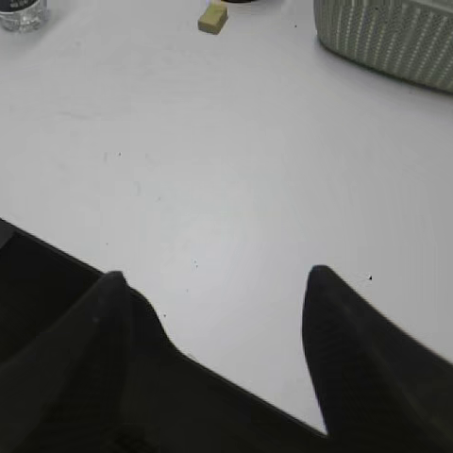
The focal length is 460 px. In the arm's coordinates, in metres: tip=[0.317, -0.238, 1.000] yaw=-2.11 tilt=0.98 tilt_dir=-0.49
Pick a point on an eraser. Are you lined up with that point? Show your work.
Eraser: pixel (212, 17)
Where the gripper would land if it went straight down: (239, 420)
Offset right in the picture ≈ -0.012 m
Offset up in the picture ≈ 0.389 m
Picture right, in the arm's axes = (cos(yaw), sin(yaw)) = (cos(-2.11), sin(-2.11)) = (-0.513, -0.858)
Picture up, in the arm's axes = (-sin(yaw), cos(yaw)) = (0.858, -0.513)
Move = offset right × picture right + offset up × picture up = -0.012 × (-0.513, -0.858) + 0.389 × (0.858, -0.513) = (0.340, -0.189) m
Target = tip + move = (0.317, -0.238) + (0.340, -0.189) = (0.657, -0.427) m
Distance to move = √(0.340² + (-0.189)²) = 0.389 m
Lined up (within 0.02 m)? 0.389 ≥ 0.02, so no
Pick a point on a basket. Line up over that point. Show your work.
Basket: pixel (419, 32)
Where the gripper would land if it went straight down: (239, 420)
Offset right in the picture ≈ 0.167 m
Offset up in the picture ≈ 0.291 m
Picture right, in the arm's axes = (cos(yaw), sin(yaw)) = (cos(-2.11), sin(-2.11)) = (-0.513, -0.858)
Picture up, in the arm's axes = (-sin(yaw), cos(yaw)) = (0.858, -0.513)
Move = offset right × picture right + offset up × picture up = 0.167 × (-0.513, -0.858) + 0.291 × (0.858, -0.513) = (0.164, -0.293) m
Target = tip + move = (0.317, -0.238) + (0.164, -0.293) = (0.481, -0.531) m
Distance to move = √(0.164² + (-0.293)²) = 0.336 m
Lined up already (within 0.02 m)? 0.336 ≥ 0.02, so no
